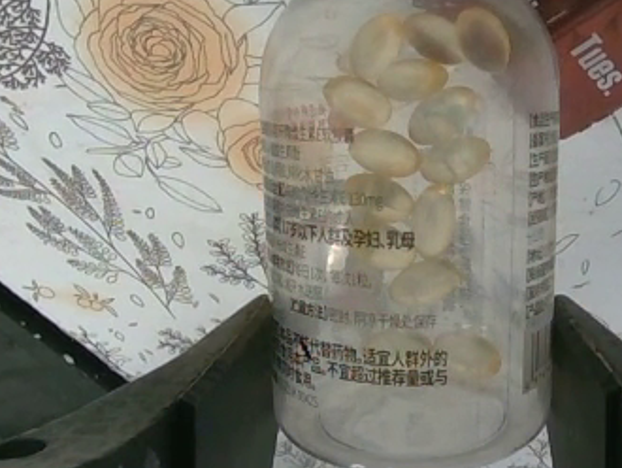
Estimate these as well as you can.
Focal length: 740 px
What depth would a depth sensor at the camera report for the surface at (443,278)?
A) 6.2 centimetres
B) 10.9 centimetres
B
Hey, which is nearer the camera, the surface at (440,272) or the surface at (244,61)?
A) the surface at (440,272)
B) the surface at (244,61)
A
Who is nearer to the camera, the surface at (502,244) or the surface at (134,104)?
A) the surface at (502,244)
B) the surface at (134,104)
A
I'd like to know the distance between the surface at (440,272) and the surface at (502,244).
1.1 centimetres
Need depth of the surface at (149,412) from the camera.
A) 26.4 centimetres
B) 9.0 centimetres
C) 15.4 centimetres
B
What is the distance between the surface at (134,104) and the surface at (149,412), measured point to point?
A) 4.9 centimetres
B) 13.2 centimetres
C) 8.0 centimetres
B
